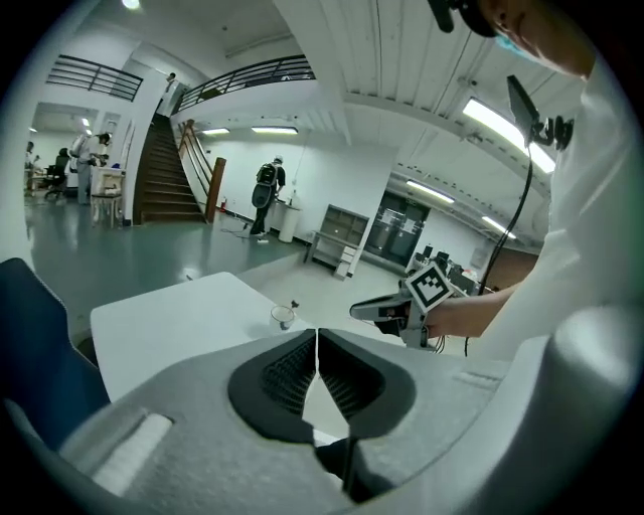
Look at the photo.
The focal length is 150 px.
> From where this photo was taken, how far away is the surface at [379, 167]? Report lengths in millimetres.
~2767 mm
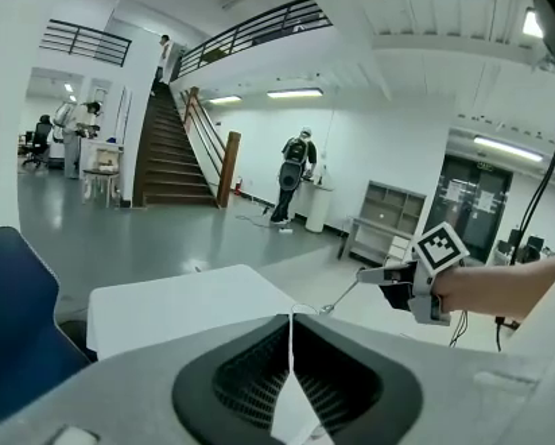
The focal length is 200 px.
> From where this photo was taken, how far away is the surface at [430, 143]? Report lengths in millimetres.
~2425 mm
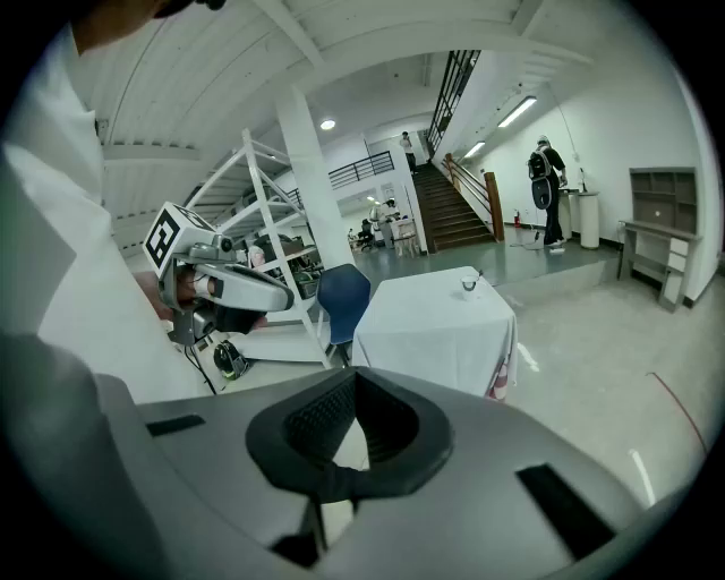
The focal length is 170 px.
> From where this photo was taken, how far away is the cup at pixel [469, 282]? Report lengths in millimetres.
~649 mm
